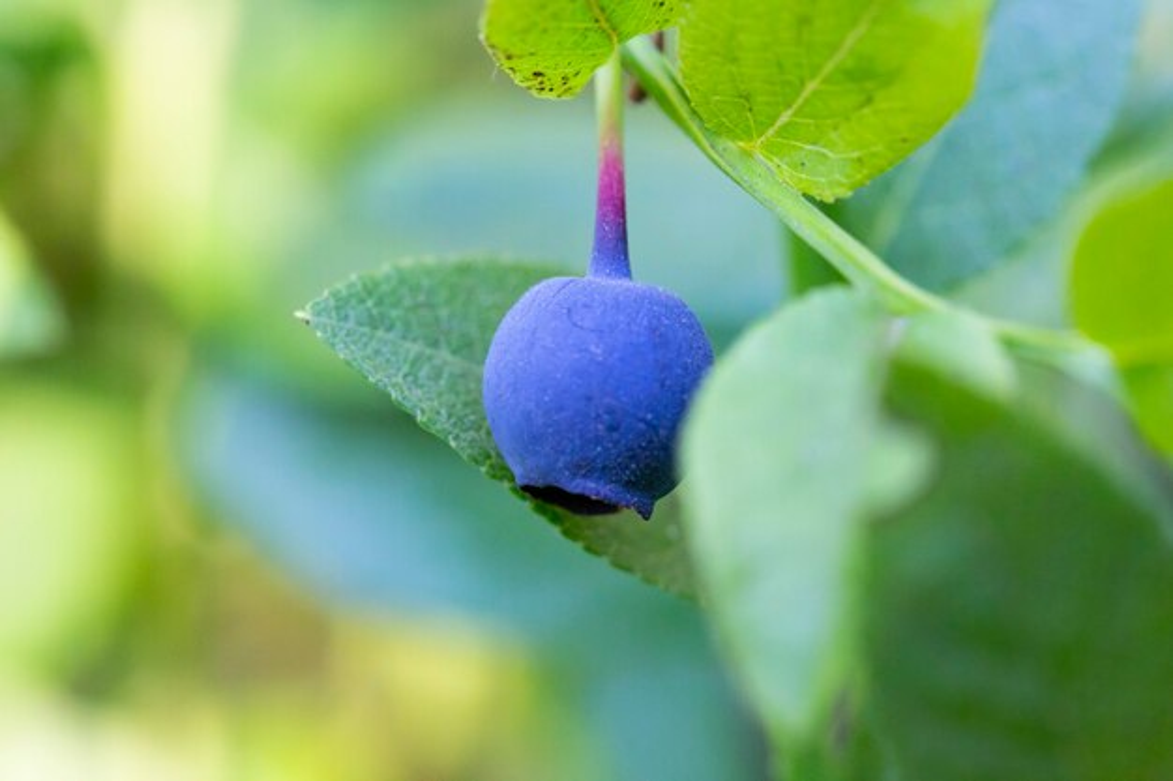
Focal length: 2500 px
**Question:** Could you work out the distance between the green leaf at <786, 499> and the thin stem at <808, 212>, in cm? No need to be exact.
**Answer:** 2 cm

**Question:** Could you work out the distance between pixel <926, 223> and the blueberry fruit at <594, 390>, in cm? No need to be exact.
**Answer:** 3 cm

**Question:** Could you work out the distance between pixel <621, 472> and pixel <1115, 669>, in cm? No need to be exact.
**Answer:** 2 cm

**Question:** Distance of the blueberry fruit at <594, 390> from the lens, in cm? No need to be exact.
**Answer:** 9 cm

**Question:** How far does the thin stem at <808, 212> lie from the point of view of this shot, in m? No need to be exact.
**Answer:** 0.09 m

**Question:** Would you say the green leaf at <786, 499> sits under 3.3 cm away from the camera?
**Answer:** No

